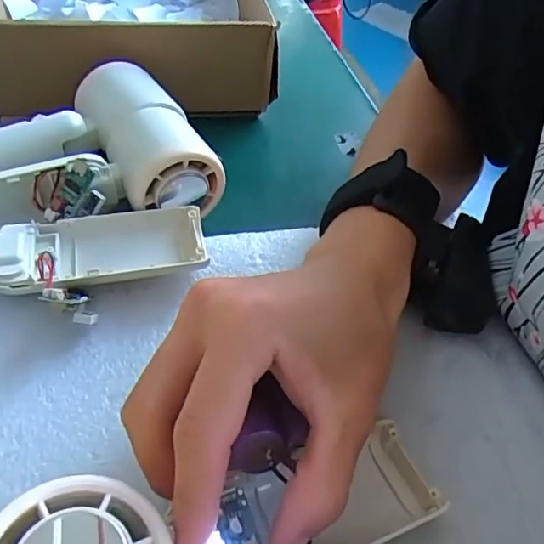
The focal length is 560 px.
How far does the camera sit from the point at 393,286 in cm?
23.8

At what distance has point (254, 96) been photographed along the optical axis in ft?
1.37

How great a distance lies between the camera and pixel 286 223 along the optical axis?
341mm

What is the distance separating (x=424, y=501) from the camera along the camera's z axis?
9.11 inches

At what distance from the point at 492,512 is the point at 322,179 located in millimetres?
231

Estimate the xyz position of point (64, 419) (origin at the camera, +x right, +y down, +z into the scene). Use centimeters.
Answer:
(-8.9, 6.2, 24.6)

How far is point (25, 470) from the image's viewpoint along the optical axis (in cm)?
23.0

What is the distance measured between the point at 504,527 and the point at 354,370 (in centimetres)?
9.9

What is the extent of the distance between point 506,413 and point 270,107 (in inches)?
10.91

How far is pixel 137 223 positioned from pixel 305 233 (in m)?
0.10

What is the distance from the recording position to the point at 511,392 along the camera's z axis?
26.5 centimetres

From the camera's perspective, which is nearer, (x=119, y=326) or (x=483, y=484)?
(x=483, y=484)

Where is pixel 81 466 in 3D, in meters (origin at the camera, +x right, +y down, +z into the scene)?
(-0.077, 0.078, 0.235)

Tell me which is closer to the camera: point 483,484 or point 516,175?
point 483,484

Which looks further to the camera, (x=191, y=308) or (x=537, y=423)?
(x=537, y=423)

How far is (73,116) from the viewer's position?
333 mm

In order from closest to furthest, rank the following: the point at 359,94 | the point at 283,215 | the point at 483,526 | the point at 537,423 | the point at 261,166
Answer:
the point at 483,526, the point at 537,423, the point at 283,215, the point at 261,166, the point at 359,94

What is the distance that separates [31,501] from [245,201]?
0.717 feet

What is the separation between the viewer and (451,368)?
27.9 centimetres

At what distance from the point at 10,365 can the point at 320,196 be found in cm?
21.1

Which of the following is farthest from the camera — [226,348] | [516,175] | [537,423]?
[516,175]

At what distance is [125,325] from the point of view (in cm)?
28.1

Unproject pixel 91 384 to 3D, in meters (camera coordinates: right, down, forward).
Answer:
(-0.082, 0.050, 0.259)
